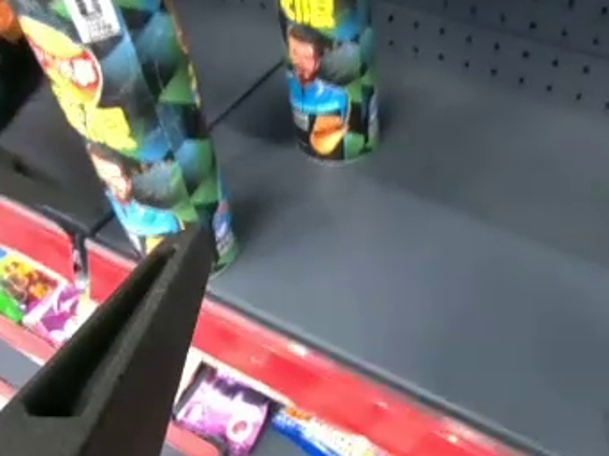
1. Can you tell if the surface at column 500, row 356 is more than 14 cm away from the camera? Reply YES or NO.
YES
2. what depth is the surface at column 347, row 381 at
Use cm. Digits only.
33
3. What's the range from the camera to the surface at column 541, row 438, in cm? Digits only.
29
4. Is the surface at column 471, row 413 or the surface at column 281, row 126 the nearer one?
surface at column 471, row 413
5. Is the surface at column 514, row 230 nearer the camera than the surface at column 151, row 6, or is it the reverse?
surface at column 151, row 6
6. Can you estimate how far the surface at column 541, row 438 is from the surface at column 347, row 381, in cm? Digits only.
11
